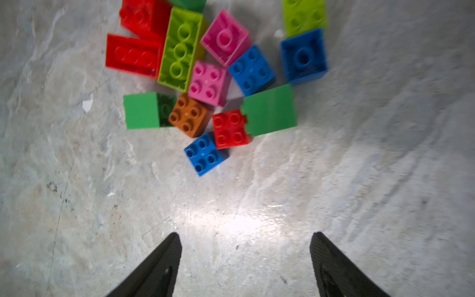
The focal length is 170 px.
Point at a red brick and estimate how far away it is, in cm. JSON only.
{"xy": [231, 129], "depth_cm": 16.2}
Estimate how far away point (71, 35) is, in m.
0.21
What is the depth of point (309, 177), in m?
0.17
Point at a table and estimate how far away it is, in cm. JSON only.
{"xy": [386, 179], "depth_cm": 15.5}
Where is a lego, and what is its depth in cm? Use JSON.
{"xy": [208, 83], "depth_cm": 16.1}
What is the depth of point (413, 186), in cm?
15.0
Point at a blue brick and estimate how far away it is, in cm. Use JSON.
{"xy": [204, 155], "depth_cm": 16.9}
